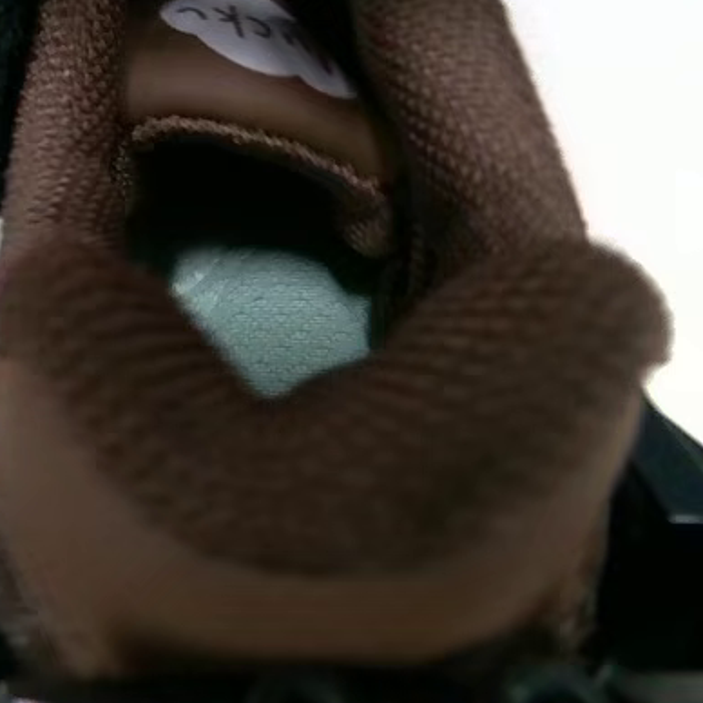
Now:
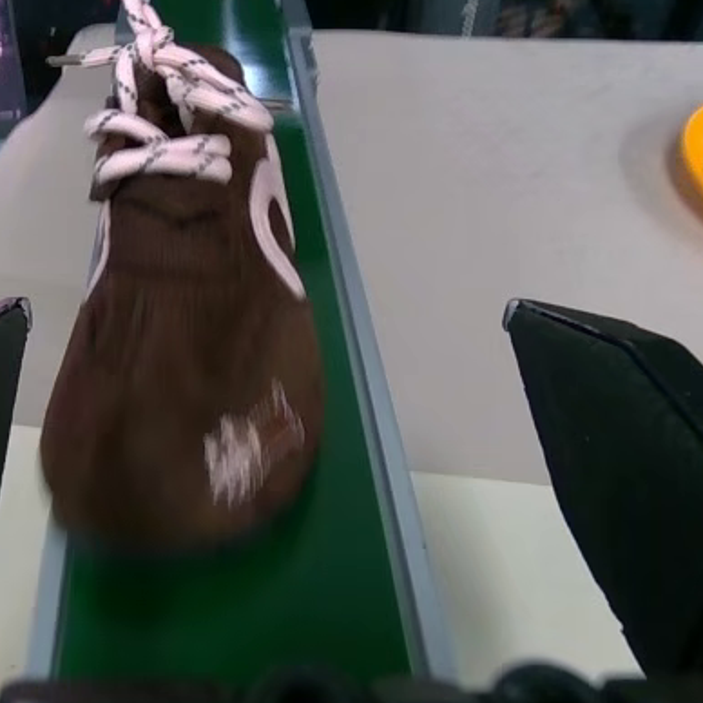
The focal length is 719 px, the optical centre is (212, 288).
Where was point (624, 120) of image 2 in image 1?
out of view
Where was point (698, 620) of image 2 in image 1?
on the gripper
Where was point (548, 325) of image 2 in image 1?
on the gripper
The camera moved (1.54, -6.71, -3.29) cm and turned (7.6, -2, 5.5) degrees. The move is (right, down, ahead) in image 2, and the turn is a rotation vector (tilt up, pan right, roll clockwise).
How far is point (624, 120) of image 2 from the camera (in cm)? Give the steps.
Match in image 1: out of view, so can't triangulate
Depth: about 43.3 cm
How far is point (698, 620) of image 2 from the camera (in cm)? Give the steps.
Match in image 1: it moves with the camera, so can't triangulate
Depth: about 6.7 cm
